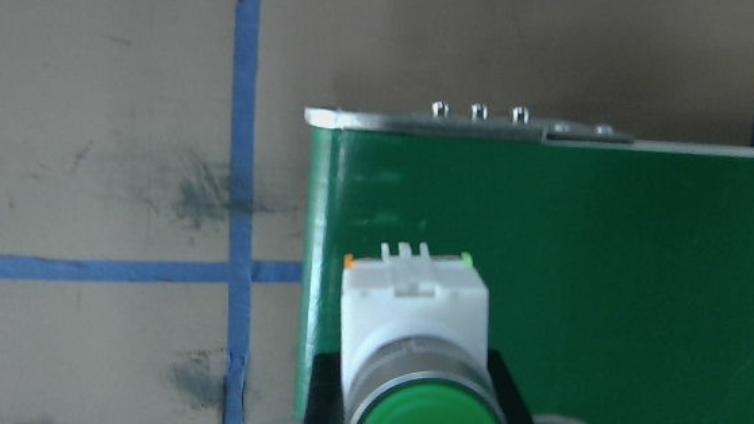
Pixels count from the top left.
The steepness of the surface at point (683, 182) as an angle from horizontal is 0°.
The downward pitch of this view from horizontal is 77°.
